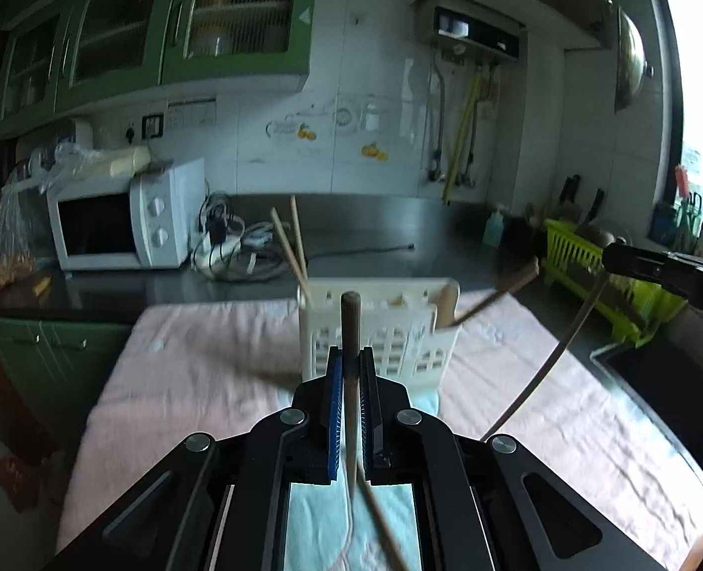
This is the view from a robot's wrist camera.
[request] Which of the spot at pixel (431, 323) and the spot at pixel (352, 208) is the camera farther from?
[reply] The spot at pixel (352, 208).
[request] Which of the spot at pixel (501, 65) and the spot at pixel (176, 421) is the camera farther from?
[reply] The spot at pixel (501, 65).
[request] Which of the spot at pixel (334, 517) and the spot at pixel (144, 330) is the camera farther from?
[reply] The spot at pixel (144, 330).
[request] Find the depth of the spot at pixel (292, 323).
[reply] 0.516 m.
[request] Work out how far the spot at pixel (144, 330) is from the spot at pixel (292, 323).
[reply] 0.269 m.
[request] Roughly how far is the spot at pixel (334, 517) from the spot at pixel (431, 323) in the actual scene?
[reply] 0.232 m.
